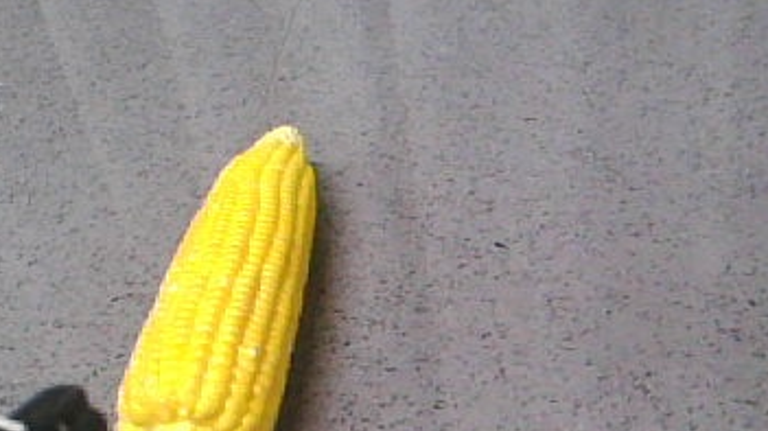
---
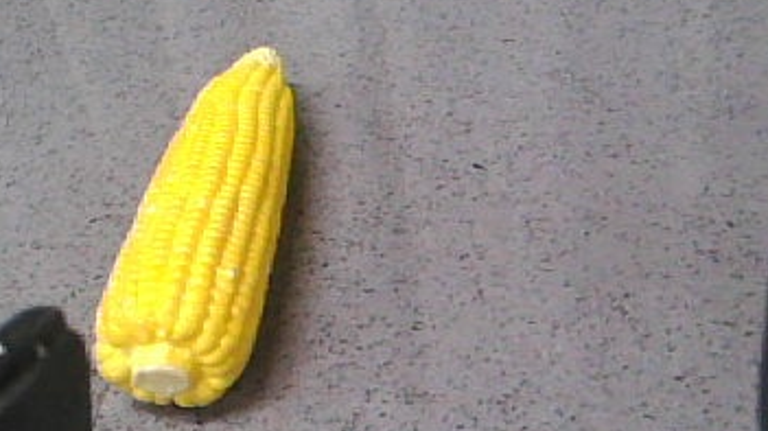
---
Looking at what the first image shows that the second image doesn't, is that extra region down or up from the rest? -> up
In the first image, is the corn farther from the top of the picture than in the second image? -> yes
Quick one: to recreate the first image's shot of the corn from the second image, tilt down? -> no
